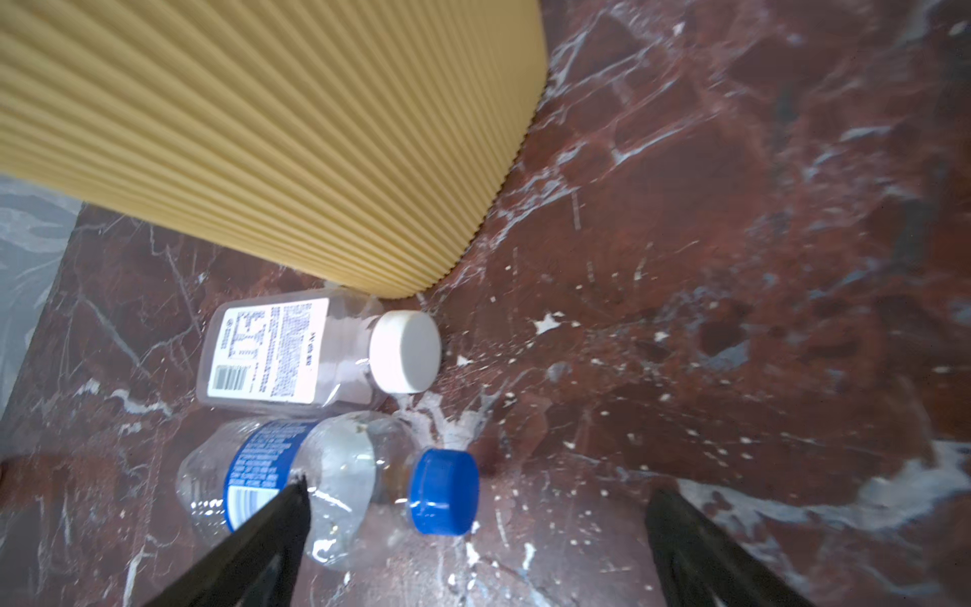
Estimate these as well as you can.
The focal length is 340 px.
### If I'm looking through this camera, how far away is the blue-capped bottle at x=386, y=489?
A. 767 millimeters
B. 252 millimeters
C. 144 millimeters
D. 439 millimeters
C. 144 millimeters

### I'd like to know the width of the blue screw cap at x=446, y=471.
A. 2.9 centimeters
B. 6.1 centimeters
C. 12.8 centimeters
A. 2.9 centimeters

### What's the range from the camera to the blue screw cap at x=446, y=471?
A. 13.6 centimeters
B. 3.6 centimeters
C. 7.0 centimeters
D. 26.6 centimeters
A. 13.6 centimeters

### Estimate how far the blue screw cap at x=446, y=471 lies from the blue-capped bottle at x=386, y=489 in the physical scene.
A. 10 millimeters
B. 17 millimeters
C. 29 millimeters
C. 29 millimeters

